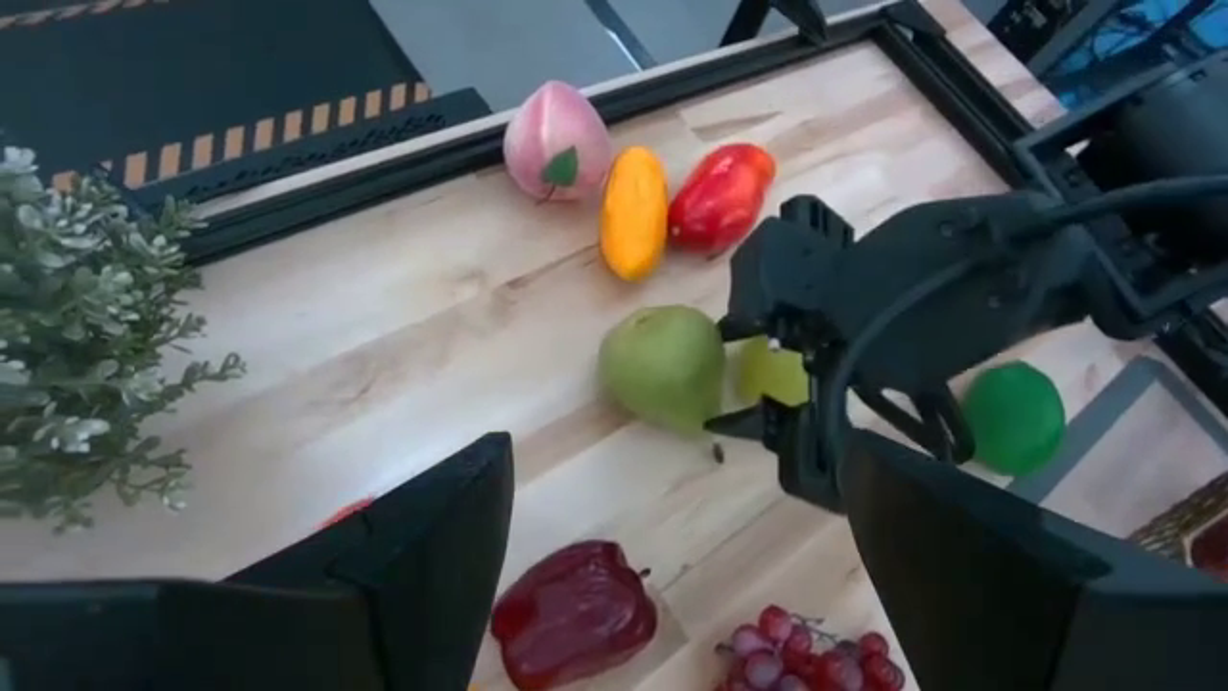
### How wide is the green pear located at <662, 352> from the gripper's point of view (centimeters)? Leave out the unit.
8

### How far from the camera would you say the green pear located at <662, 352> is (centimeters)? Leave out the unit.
37

